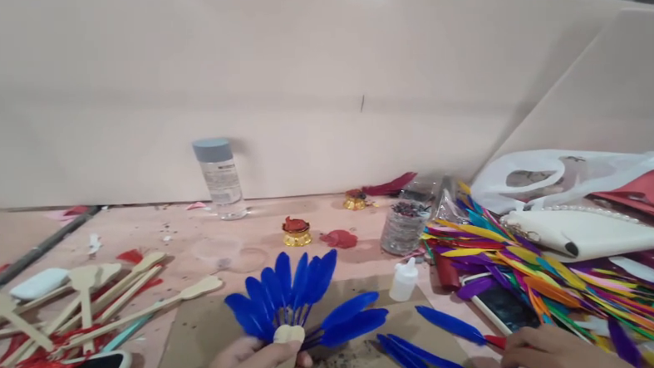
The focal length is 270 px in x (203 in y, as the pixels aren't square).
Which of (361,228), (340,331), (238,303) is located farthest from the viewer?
(361,228)

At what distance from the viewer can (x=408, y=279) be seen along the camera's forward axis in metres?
0.309

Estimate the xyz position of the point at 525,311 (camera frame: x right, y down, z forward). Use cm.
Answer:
(26.5, 22.5, 31.1)

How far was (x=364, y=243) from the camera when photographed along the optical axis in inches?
18.40

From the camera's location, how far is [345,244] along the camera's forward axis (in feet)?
1.513

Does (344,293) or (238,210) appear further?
(238,210)

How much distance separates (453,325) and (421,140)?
480 millimetres

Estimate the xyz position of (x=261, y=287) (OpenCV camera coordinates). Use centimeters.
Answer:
(-7.4, 15.6, 29.3)

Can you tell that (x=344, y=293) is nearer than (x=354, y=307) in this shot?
No

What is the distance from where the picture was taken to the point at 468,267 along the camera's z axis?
38.5 cm

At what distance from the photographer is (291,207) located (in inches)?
23.84

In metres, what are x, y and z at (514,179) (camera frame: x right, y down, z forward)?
(0.474, -0.015, 0.636)

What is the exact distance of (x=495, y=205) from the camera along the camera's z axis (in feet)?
1.777

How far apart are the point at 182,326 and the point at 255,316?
0.121 metres

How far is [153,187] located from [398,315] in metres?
0.580

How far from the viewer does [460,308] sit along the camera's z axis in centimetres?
32.6

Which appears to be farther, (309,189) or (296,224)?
(309,189)

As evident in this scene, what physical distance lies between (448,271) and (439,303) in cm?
6.2

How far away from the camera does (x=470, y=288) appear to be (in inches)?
13.69

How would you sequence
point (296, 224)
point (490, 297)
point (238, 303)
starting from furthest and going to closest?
1. point (296, 224)
2. point (490, 297)
3. point (238, 303)

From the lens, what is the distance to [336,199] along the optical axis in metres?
0.645

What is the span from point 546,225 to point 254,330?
488mm

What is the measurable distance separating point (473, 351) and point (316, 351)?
0.593 ft
